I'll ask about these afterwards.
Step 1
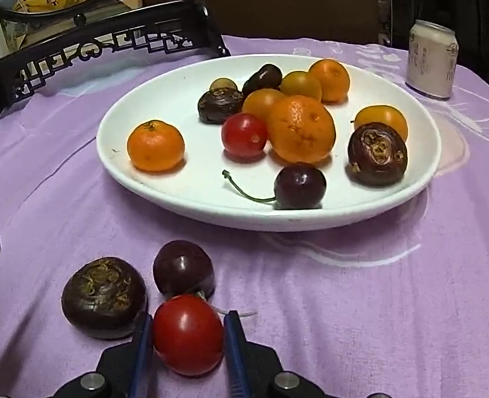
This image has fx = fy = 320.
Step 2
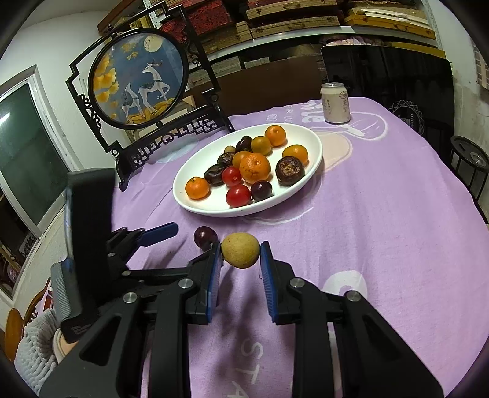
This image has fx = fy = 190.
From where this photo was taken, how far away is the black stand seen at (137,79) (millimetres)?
382

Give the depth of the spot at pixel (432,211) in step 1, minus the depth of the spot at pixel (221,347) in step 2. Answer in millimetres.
49

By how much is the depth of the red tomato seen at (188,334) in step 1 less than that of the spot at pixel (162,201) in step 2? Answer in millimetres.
239

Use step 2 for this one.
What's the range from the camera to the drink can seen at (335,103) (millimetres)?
332

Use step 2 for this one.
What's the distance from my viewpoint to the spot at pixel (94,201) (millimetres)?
78

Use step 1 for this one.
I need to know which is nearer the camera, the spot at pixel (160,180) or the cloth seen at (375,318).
cloth seen at (375,318)

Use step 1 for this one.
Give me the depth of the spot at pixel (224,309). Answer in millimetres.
140

